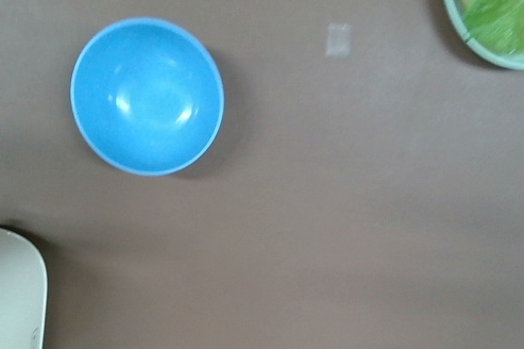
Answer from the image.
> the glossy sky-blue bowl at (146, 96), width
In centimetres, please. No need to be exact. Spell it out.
Thirteen centimetres
